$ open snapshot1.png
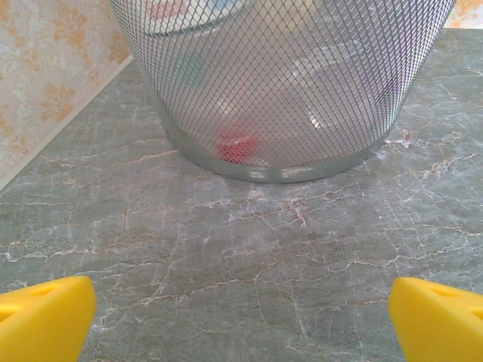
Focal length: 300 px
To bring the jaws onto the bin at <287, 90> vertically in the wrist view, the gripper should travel 2 inches up.
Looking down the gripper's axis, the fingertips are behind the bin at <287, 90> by 4 inches.
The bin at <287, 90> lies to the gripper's right.
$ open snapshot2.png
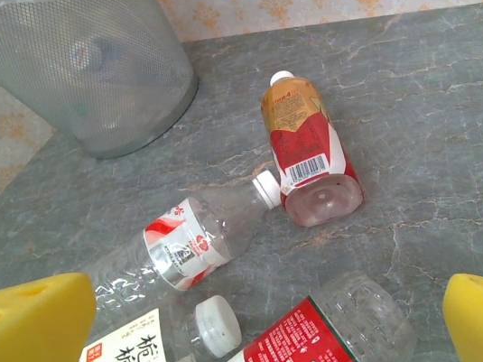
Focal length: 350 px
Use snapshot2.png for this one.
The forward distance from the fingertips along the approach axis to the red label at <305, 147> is 8 inches.
